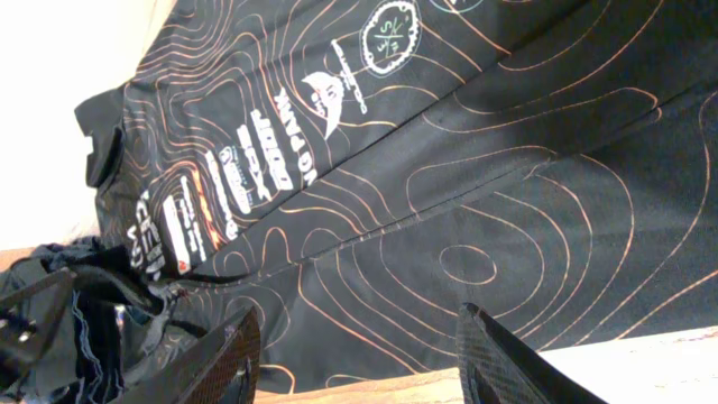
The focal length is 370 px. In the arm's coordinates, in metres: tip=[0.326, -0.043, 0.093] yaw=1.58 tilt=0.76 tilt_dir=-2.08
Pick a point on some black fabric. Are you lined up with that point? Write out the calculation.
Black fabric: pixel (502, 186)
Where the gripper would land if it went straight down: (494, 260)
Gap right in the image: about 0.003 m
Gap up in the image: about 0.035 m
Image right, in the arm's axes = (cos(yaw), sin(yaw)) = (cos(1.58), sin(1.58)) = (-0.009, 1.000)
Image up, in the arm's axes = (-sin(yaw), cos(yaw)) = (-1.000, -0.009)
Move = gap right * image right + gap up * image up = 0.003 * (-0.009, 1.000) + 0.035 * (-1.000, -0.009) = (-0.035, 0.003) m
New position = tip + move = (0.326, -0.043) + (-0.035, 0.003) = (0.291, -0.040) m
Distance to move = sqrt((-0.035)^2 + 0.003^2) = 0.035 m
Lined up (within 0.02 m)? 0.035 >= 0.02, so no
